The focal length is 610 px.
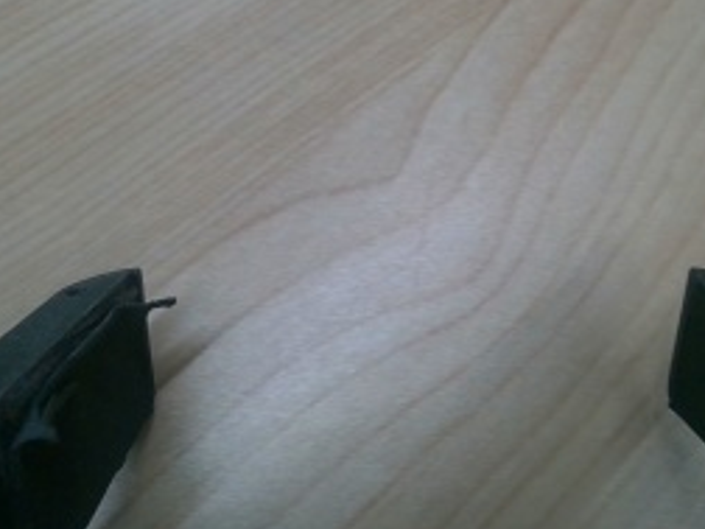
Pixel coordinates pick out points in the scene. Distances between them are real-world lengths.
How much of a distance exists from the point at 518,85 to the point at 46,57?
9.9cm

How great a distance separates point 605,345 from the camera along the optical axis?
10.7 centimetres

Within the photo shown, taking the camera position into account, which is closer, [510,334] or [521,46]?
[510,334]

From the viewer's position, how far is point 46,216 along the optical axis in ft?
0.362

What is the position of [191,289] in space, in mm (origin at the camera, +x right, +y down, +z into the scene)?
(-28, 4, 107)

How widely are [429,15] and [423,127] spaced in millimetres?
30

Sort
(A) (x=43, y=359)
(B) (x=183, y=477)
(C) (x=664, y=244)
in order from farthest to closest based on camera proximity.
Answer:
(C) (x=664, y=244), (B) (x=183, y=477), (A) (x=43, y=359)

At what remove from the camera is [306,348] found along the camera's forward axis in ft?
0.341

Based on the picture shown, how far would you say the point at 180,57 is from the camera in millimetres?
126

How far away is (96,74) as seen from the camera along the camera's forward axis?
0.404ft

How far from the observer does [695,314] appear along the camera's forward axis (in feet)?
0.278

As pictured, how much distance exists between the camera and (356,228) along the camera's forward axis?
113 mm

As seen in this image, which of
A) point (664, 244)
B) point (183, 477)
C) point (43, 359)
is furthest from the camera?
point (664, 244)

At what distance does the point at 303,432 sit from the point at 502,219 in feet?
0.176

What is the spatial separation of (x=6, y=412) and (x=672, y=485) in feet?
0.319

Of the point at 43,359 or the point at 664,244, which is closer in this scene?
the point at 43,359

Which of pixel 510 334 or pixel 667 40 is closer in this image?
pixel 510 334

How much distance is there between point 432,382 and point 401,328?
10 mm

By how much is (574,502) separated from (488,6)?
0.103 m

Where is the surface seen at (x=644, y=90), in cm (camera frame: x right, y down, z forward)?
(6.2, -3.7, 12.9)

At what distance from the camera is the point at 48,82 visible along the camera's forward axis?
0.399 feet

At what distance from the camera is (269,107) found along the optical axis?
12.2 centimetres

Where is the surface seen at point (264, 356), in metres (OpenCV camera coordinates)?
(-0.015, 0.016, 0.103)
